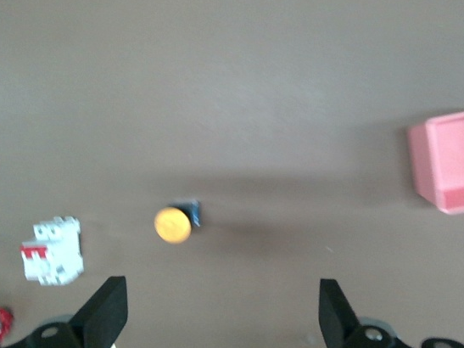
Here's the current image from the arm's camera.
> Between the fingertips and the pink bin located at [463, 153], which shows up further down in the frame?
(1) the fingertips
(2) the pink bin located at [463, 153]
1
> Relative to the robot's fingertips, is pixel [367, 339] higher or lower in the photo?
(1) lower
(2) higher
1
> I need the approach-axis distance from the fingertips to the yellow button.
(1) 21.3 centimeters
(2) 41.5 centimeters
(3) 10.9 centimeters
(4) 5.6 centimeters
1
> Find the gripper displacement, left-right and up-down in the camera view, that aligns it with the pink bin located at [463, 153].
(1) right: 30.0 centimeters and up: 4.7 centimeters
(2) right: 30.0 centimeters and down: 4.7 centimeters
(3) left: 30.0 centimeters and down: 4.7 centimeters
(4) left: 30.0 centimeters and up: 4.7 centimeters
1
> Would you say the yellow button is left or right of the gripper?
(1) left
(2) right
1
